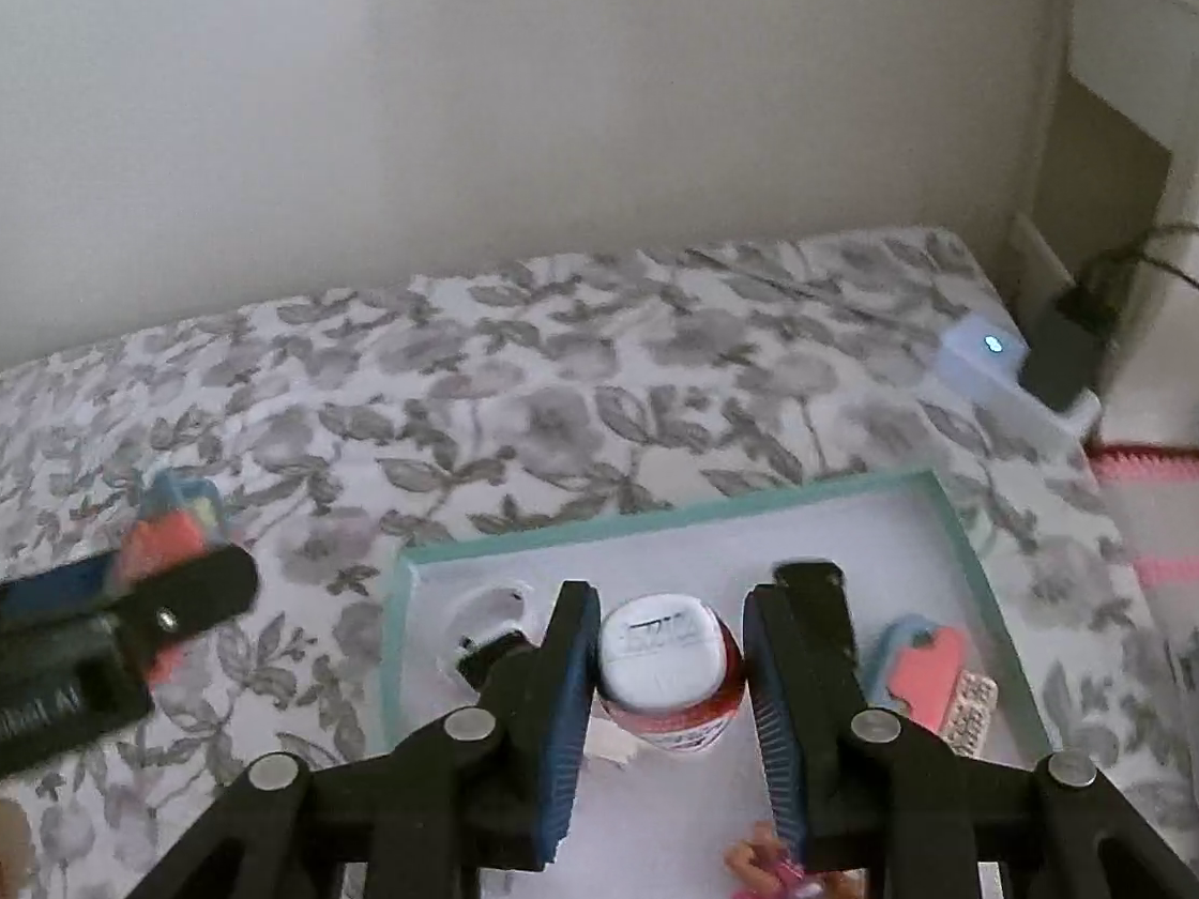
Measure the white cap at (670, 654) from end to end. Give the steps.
Actual span ≈ 2.1 cm
Edge pixels: (598, 654), (727, 654)
Apparent span = 727 − 598 = 129 px
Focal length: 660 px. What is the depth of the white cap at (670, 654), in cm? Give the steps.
Distance = focal length × actual span / apparent span = 660 × 2.1 / 129 = 10.7 cm
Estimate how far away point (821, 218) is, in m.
0.58
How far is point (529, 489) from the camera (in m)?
0.39
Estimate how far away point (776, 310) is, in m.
0.48
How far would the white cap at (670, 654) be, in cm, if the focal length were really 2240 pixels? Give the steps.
Distance = focal length × actual span / apparent span = 2240 × 2.1 / 129 = 36.5 cm
